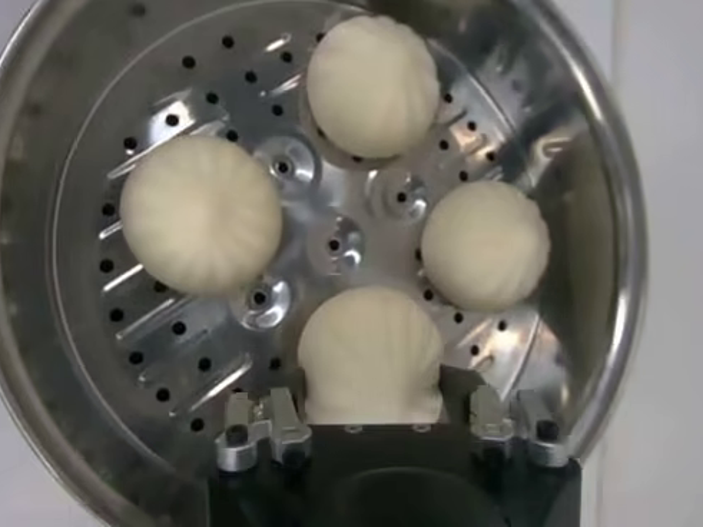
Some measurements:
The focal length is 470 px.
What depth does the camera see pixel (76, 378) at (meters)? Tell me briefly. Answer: From where the picture was taken, pixel (76, 378) is about 0.208 m away.
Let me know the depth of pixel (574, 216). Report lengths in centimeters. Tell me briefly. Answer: Relative to the camera, pixel (574, 216) sits at a depth of 25.9 cm.
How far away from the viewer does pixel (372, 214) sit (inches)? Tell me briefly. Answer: From where the picture was taken, pixel (372, 214) is about 10.5 in away.
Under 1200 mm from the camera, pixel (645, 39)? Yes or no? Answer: Yes
